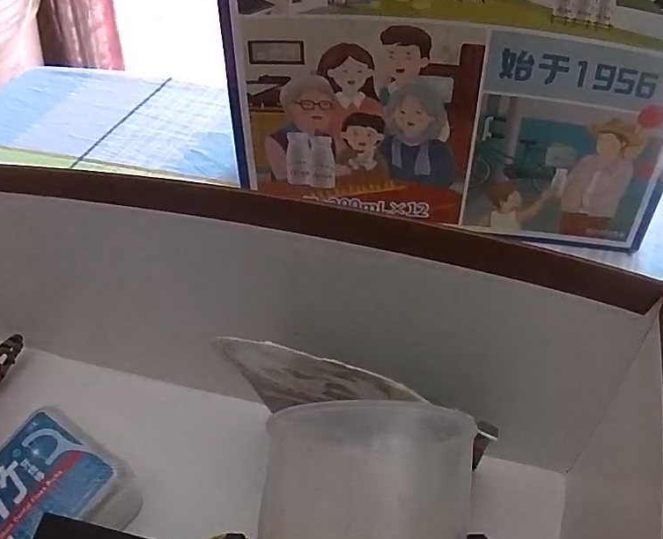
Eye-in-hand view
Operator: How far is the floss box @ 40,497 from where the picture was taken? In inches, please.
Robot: 8.7 inches.
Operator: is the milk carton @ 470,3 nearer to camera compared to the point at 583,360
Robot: No.
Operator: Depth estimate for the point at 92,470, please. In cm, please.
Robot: 22.9 centimeters.
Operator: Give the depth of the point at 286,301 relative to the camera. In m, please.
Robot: 0.225 meters.
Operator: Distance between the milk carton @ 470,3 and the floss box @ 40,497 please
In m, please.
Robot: 0.261 meters.
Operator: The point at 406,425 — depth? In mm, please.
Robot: 124 millimeters.
